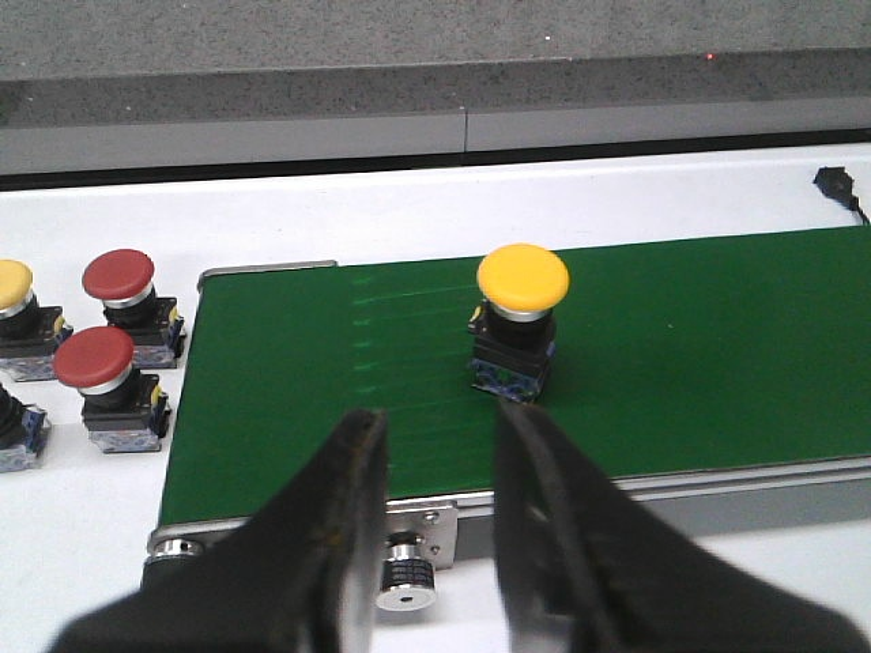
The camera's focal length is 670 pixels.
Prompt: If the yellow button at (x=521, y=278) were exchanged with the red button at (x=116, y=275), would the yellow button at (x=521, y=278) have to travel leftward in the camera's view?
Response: Yes.

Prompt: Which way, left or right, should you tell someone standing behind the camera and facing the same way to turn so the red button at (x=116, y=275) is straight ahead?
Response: Left.

